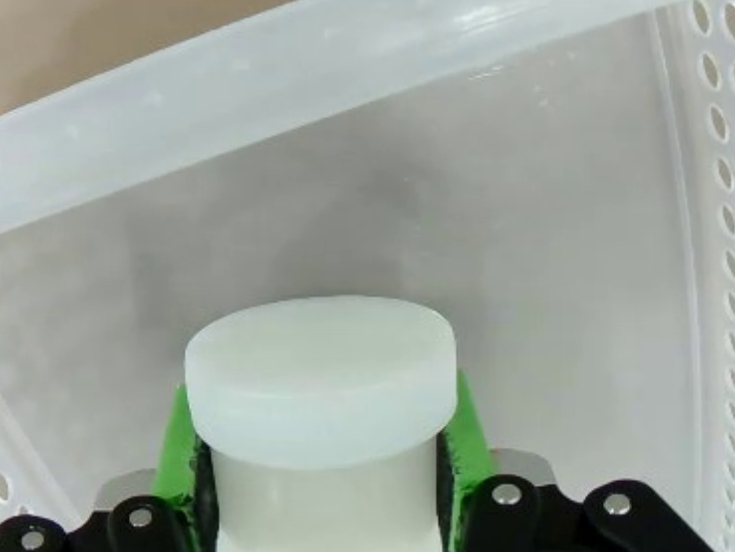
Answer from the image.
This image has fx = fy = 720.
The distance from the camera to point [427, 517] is 13.4 centimeters.
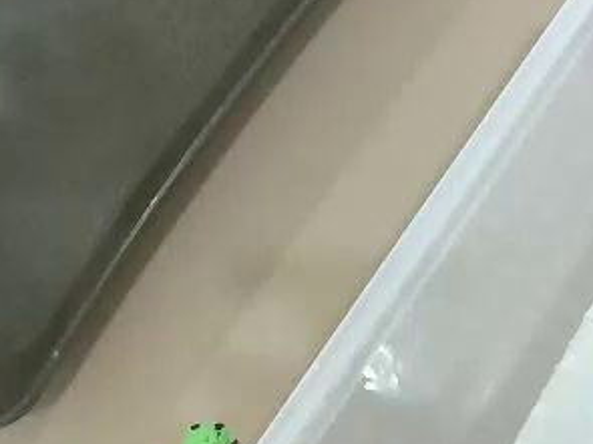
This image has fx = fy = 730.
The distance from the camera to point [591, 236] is 24.8 centimeters.
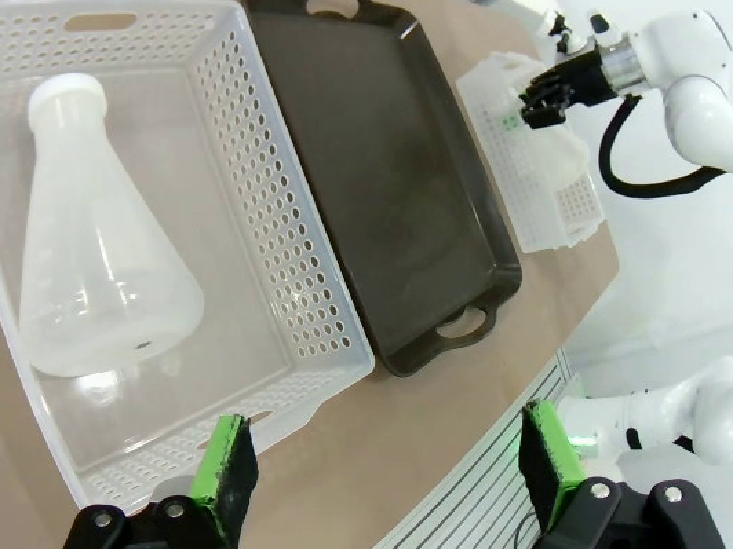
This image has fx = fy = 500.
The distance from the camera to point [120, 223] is 24.1 centimeters.
